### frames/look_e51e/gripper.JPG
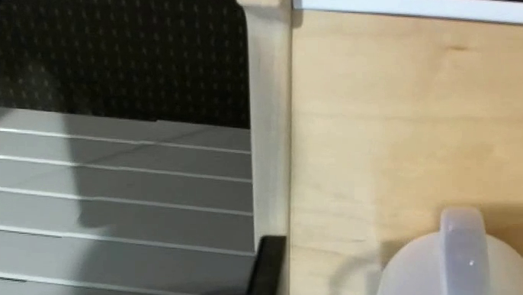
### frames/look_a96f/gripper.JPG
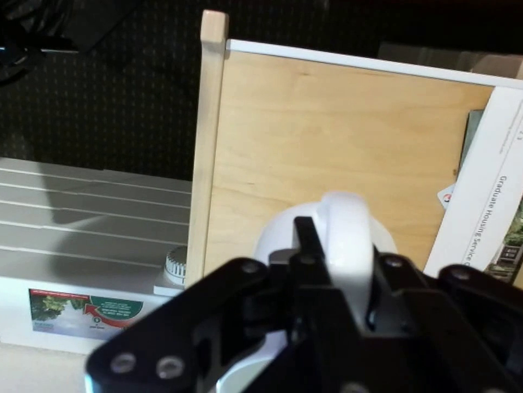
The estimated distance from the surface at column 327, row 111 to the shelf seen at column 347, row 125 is 1 inch.
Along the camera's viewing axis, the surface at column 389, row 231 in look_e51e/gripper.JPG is 12 inches out.
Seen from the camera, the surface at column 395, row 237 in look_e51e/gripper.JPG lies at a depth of 12 inches.
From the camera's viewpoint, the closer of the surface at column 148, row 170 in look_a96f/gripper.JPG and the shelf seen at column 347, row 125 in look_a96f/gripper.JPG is the shelf seen at column 347, row 125 in look_a96f/gripper.JPG.
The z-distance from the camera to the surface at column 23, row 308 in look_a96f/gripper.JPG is 23 inches.
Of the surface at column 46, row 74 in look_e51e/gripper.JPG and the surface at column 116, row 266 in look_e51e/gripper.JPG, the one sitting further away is the surface at column 46, row 74 in look_e51e/gripper.JPG.
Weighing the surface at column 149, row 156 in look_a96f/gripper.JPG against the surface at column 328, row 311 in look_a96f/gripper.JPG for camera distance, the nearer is the surface at column 328, row 311 in look_a96f/gripper.JPG.
